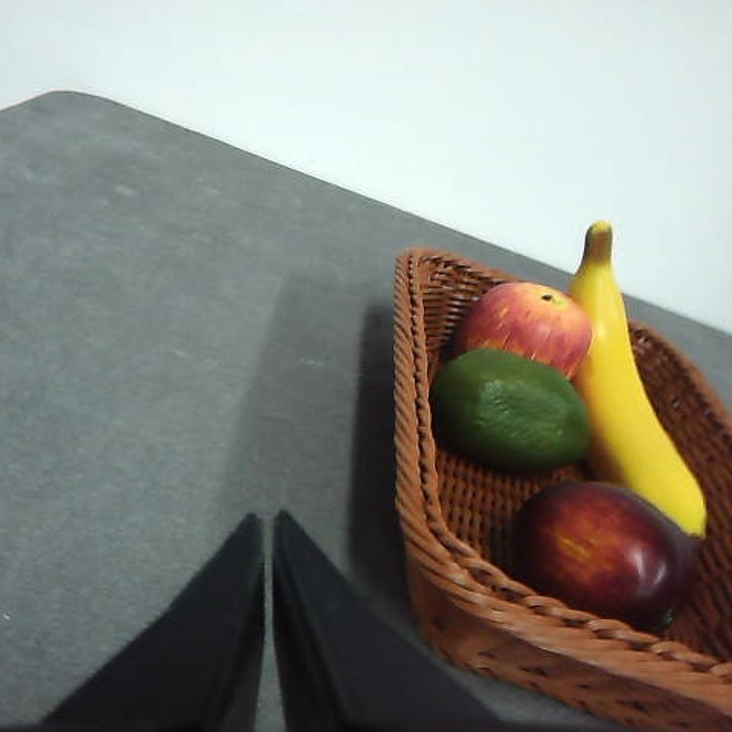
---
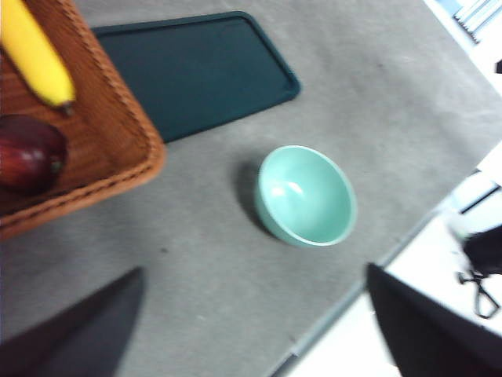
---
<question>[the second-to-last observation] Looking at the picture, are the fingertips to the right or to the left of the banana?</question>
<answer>Left</answer>
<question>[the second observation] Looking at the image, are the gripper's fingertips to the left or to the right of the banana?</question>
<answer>Right</answer>
